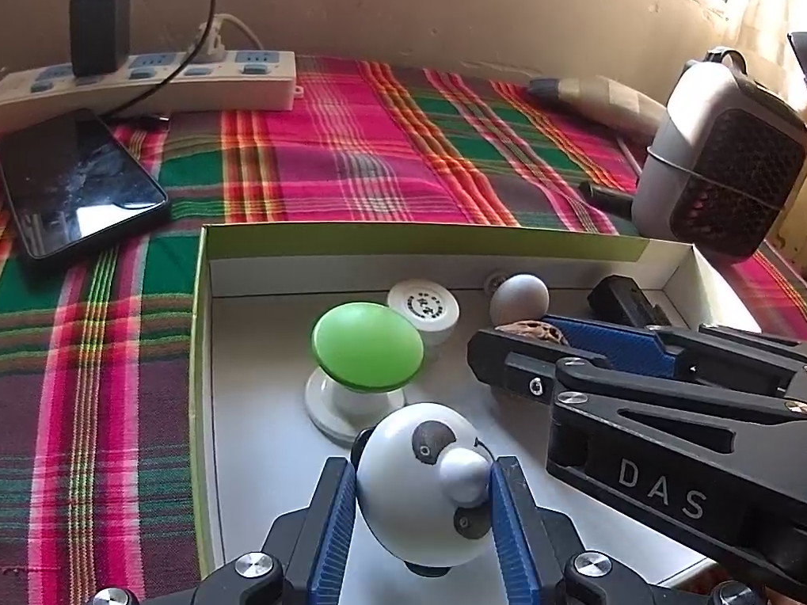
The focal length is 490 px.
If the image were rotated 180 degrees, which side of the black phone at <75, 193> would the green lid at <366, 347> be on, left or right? left
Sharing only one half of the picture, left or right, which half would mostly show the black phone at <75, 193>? left
